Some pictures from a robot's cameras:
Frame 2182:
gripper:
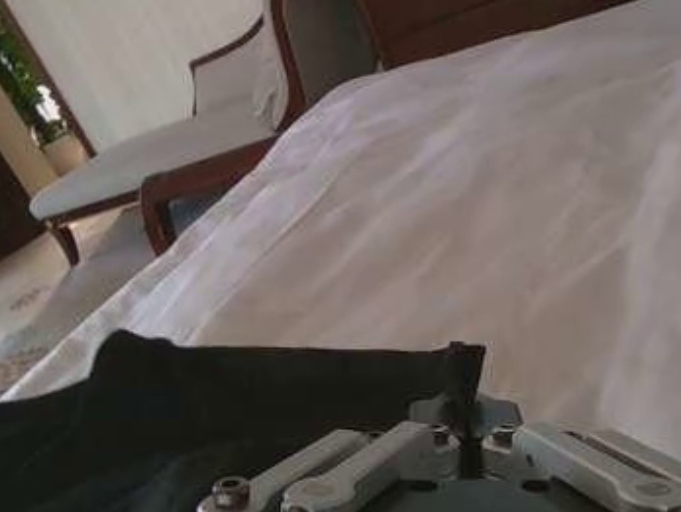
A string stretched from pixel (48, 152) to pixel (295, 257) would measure 5.13 m.
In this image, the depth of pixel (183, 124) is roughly 3.83 m.
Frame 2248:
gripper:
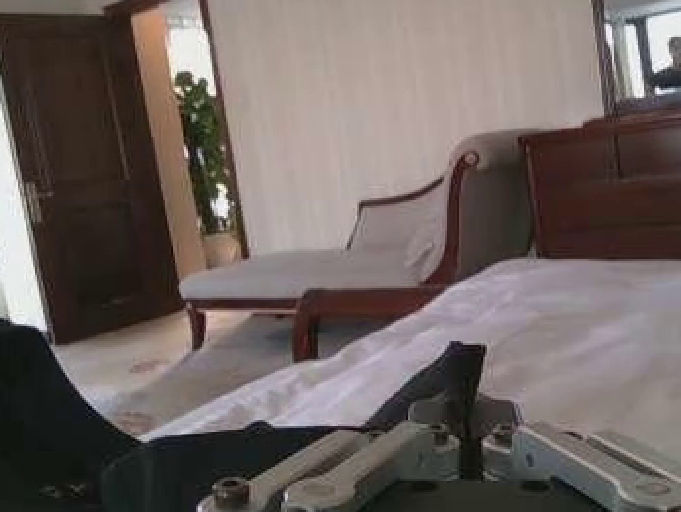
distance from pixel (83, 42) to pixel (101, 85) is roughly 0.28 m
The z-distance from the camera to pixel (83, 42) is 5.03 m.
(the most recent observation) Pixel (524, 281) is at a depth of 1.32 m.
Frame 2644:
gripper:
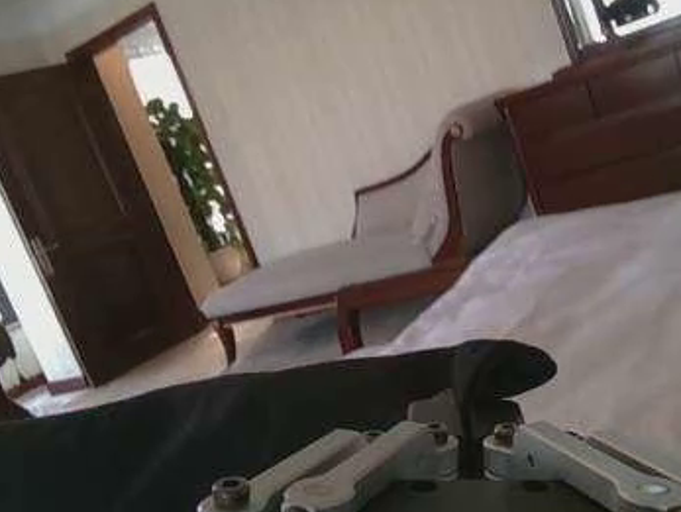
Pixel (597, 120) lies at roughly 2.97 m from the camera.
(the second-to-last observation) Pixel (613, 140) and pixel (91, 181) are 3.41 m apart.
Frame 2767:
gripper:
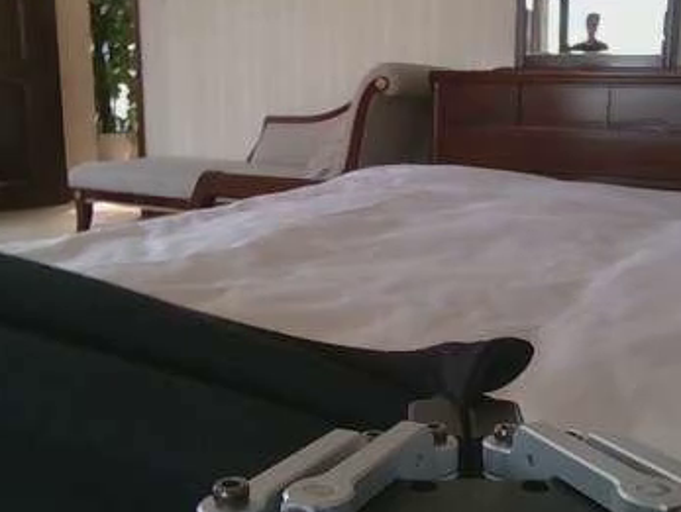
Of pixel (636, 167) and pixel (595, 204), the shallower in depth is pixel (595, 204).
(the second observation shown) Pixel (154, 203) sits 5.33 m from the camera.
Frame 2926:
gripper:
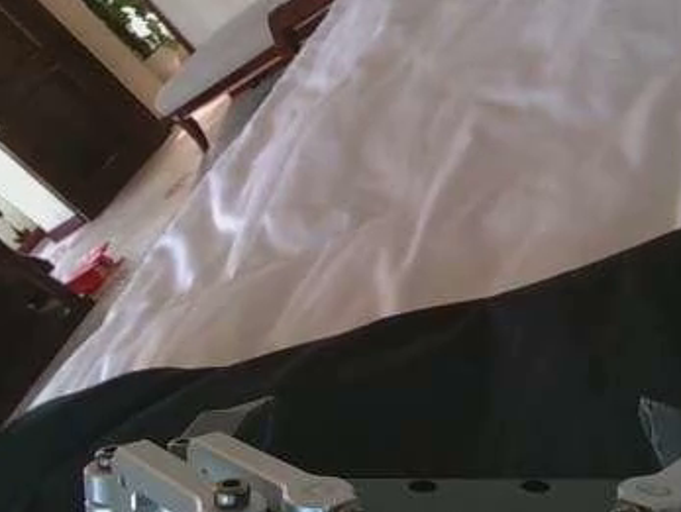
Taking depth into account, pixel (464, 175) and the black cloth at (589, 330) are 0.24 m apart.
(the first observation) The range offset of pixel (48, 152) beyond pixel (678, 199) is 4.93 m.
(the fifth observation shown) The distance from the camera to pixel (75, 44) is 5.22 m.
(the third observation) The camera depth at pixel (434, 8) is 3.72 m.
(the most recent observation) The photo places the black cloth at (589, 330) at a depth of 0.30 m.
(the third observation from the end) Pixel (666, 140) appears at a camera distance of 2.84 m.
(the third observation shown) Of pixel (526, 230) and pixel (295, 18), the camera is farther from pixel (295, 18).
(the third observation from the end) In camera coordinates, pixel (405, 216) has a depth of 3.96 m.
